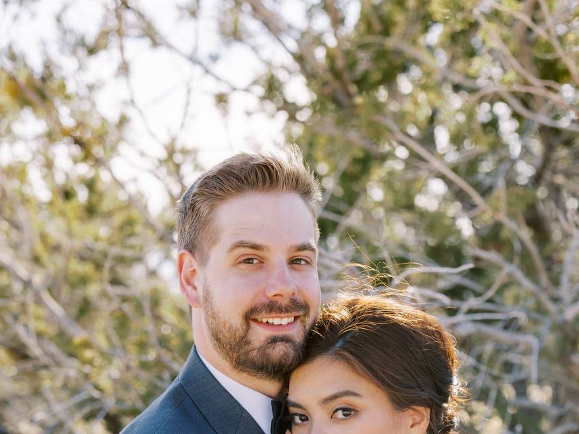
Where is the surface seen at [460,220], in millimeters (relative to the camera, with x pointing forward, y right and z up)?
(6954, 1513, -33)

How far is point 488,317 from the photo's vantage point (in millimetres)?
5421

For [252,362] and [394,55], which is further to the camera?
[394,55]

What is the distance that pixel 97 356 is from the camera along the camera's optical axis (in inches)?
250

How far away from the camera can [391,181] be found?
628 cm

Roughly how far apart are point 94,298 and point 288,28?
12.2 feet

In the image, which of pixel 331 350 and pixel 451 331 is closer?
pixel 331 350

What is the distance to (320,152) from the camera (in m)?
6.30

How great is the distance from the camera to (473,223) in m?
6.89

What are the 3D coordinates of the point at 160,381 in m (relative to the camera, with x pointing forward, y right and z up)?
(5.71, -0.93, -1.19)

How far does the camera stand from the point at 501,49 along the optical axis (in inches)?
181

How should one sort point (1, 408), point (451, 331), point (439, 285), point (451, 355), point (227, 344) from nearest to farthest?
point (227, 344)
point (451, 355)
point (451, 331)
point (439, 285)
point (1, 408)

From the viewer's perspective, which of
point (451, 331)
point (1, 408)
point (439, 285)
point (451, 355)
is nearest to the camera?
point (451, 355)

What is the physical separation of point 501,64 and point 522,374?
246 centimetres

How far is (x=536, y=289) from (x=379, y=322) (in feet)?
10.0

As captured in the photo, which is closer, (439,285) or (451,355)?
(451,355)

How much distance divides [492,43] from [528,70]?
0.98m

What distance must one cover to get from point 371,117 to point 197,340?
3573 mm

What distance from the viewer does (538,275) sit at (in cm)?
664

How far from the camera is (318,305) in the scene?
259 centimetres

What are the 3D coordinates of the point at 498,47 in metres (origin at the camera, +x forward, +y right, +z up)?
(4.66, 1.24, 1.00)

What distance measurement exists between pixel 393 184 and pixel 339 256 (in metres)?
0.96

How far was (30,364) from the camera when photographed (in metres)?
6.74
